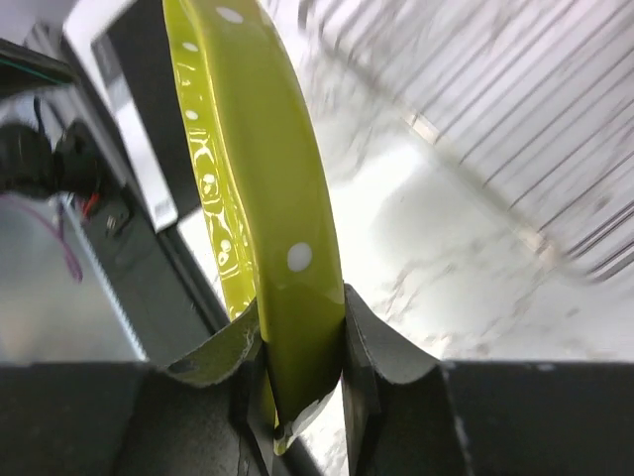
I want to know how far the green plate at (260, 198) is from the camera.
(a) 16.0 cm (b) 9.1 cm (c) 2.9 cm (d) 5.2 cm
b
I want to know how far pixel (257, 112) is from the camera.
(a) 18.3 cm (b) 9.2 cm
b
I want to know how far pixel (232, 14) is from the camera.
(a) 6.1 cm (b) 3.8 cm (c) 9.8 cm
c
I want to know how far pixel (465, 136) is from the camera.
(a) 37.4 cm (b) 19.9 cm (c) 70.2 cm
a
